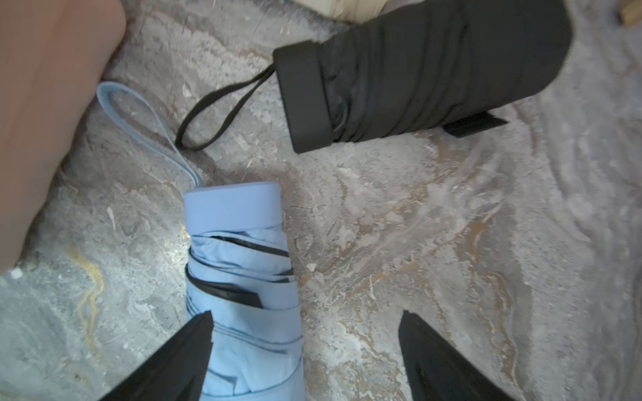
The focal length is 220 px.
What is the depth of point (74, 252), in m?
0.141
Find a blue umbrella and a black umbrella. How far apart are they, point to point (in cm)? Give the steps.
Blue umbrella: pixel (242, 278), depth ≈ 11.3 cm
Black umbrella: pixel (434, 69), depth ≈ 11.8 cm
Offset in the image plane ≈ 14.2 cm
Depth offset = 11.8 - 11.3 = 0.5 cm
Distance = sqrt(offset in the image plane^2 + depth offset^2) = sqrt(14.2^2 + 0.5^2) = 14.2 cm
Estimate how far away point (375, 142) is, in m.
0.151
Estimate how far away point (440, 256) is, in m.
0.161
